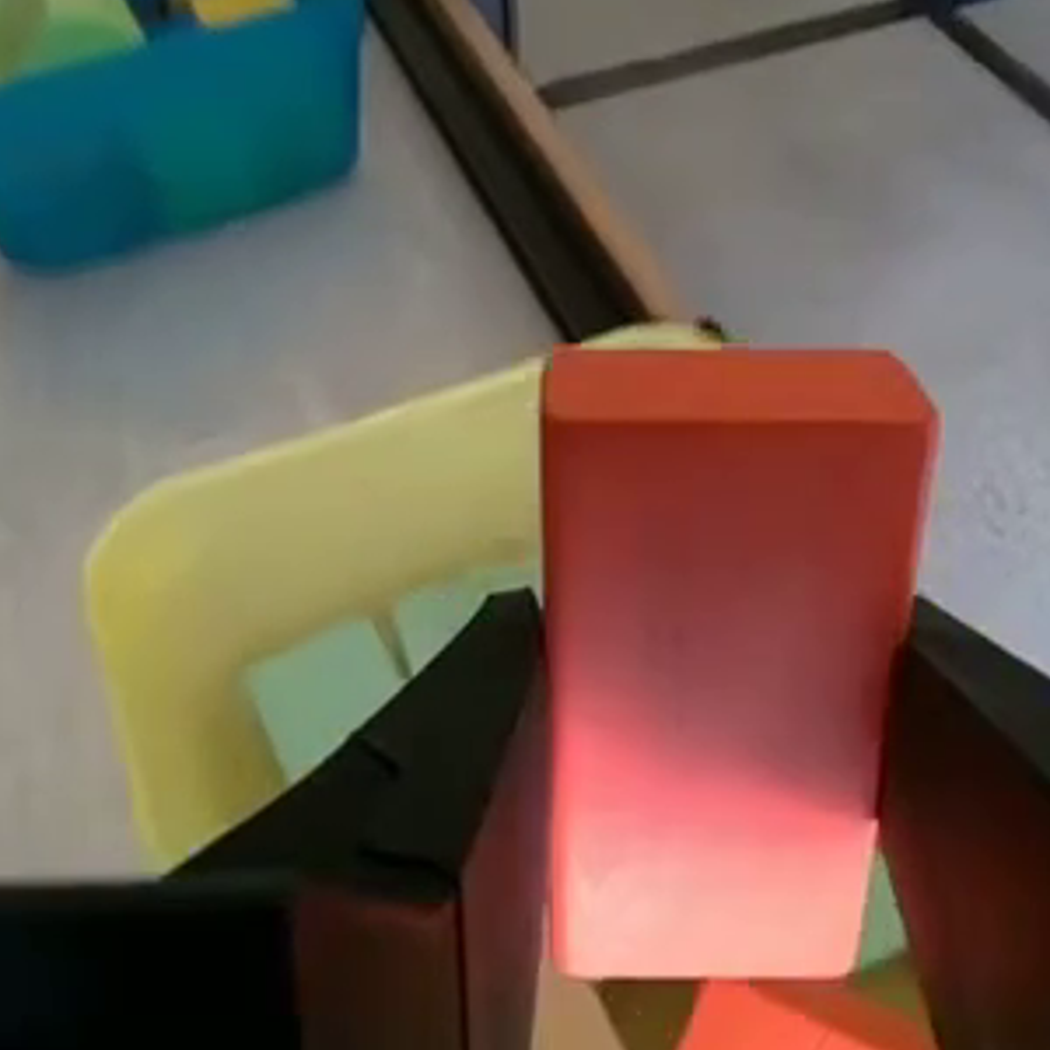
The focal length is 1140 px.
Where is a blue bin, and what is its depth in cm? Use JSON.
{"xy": [166, 138], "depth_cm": 31.3}
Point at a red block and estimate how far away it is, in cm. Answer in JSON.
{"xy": [733, 456], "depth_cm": 8.2}
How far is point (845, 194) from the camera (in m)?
1.647
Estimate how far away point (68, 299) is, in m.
0.328
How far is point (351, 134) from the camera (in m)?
0.345
